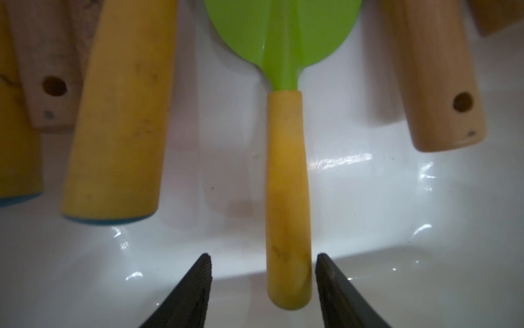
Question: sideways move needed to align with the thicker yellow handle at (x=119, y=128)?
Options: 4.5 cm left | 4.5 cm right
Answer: 4.5 cm left

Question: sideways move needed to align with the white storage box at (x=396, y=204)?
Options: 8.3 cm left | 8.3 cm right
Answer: 8.3 cm right

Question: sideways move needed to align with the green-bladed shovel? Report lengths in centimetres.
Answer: 1.1 cm right

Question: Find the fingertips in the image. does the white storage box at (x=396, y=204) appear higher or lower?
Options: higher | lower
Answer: higher

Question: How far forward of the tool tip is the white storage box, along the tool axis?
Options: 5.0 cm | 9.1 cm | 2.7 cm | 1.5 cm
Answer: 2.7 cm

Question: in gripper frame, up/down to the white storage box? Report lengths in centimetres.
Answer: 1.5 cm up

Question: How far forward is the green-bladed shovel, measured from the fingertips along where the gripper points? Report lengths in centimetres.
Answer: 0.8 cm

